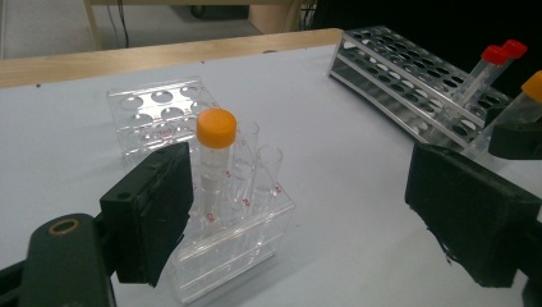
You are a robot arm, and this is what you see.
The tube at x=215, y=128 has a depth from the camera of 140mm.
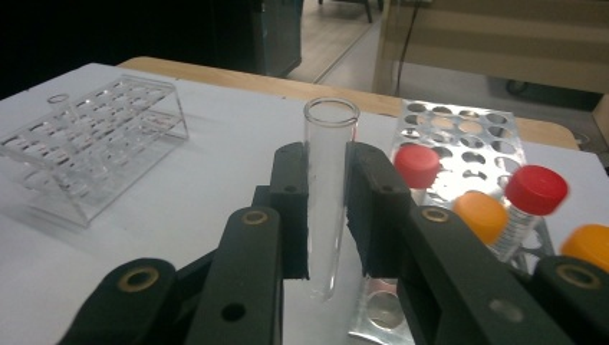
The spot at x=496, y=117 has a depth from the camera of 287mm.
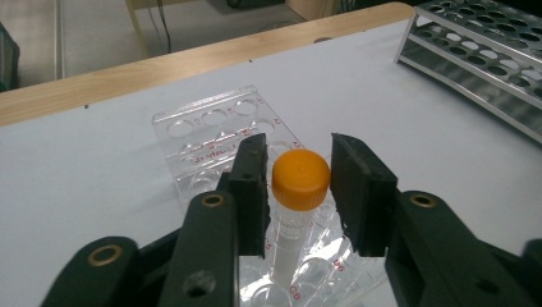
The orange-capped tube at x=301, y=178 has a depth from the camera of 84mm.
